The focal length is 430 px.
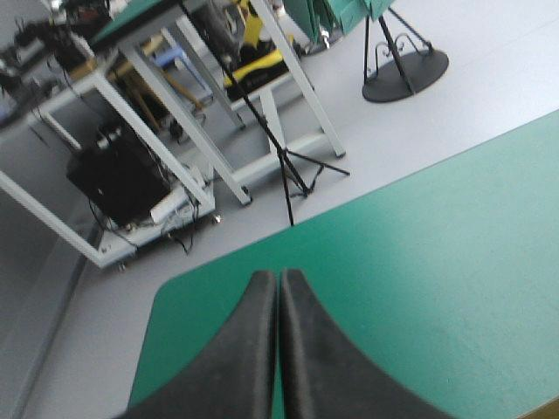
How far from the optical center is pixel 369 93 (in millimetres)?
2516

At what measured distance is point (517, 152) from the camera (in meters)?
0.556

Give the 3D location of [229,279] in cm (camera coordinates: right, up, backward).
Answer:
(-6.9, -13.6, -63.7)

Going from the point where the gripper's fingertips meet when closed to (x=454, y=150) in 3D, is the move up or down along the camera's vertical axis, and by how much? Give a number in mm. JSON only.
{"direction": "up", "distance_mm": 190}

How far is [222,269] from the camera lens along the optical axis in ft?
2.176

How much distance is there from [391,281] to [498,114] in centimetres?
164.3

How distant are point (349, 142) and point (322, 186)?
12.81 inches

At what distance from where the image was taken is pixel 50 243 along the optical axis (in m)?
2.658

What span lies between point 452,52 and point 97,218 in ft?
7.227

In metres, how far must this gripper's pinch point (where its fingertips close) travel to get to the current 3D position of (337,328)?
0.035

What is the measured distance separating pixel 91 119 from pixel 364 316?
2710 mm

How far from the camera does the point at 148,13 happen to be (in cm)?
163.9

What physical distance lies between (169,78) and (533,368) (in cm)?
337.8

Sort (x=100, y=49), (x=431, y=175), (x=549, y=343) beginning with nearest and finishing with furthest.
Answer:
(x=549, y=343), (x=431, y=175), (x=100, y=49)

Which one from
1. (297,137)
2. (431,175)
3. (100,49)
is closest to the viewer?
(431,175)

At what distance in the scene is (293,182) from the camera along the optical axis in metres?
2.166

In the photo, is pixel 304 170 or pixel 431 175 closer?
pixel 431 175

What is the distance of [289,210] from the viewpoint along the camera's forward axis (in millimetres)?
2028

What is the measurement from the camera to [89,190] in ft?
7.183

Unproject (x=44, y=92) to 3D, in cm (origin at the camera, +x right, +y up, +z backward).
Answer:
(-103.2, 42.5, -194.4)

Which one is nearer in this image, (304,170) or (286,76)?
(304,170)

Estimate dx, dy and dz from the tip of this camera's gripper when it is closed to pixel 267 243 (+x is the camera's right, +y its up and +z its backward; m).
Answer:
(-0.014, -0.053, -0.538)

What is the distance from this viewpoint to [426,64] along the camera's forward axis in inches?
96.20

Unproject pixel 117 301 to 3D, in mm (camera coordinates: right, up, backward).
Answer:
(-803, -577, -2205)

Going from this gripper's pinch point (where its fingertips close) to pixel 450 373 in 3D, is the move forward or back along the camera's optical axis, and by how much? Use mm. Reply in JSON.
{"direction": "forward", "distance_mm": 279}

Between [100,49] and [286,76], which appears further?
[286,76]

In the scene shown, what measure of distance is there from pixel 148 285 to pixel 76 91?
38.91 inches
